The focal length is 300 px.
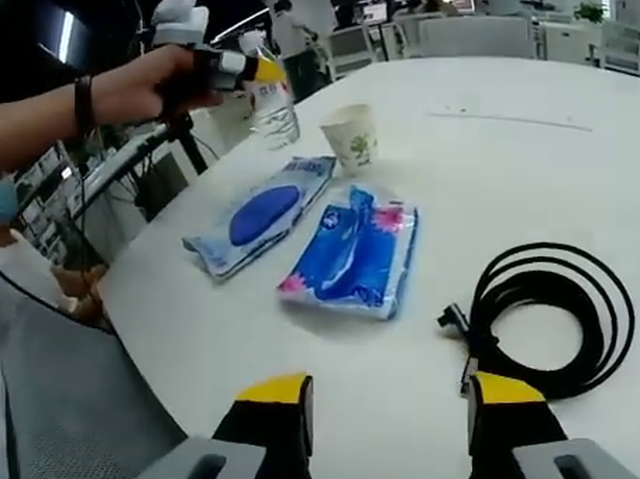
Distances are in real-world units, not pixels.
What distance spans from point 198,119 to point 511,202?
2.076 meters

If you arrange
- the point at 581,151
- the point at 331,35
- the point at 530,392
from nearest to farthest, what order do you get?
the point at 530,392
the point at 581,151
the point at 331,35

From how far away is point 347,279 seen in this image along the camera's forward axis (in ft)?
0.767

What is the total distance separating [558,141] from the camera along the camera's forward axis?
0.979 ft

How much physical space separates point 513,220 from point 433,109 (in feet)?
1.122

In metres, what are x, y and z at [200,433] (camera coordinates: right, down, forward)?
(-0.107, 0.155, 0.194)

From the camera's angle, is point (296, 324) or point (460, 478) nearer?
point (460, 478)

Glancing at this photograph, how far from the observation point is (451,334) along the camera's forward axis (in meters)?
0.185

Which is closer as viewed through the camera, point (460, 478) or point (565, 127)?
point (460, 478)

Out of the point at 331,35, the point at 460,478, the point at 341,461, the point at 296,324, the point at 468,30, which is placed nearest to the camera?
the point at 460,478

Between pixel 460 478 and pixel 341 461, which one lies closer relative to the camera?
pixel 460 478

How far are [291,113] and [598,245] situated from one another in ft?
1.288

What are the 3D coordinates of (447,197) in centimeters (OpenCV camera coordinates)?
(13.3, -4.5, 29.2)

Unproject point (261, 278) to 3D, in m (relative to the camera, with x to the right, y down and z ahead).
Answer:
(-0.061, 0.039, 0.304)

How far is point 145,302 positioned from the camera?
35.8 centimetres

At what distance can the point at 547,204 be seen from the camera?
9.12 inches

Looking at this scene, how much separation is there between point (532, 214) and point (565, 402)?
0.596 ft

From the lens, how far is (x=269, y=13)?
425.0cm

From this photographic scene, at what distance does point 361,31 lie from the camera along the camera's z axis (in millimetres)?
2389

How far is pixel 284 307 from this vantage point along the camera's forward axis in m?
0.264

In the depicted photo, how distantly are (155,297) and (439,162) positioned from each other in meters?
0.413

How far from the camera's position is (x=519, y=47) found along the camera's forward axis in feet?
2.399

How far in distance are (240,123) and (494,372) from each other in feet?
15.130
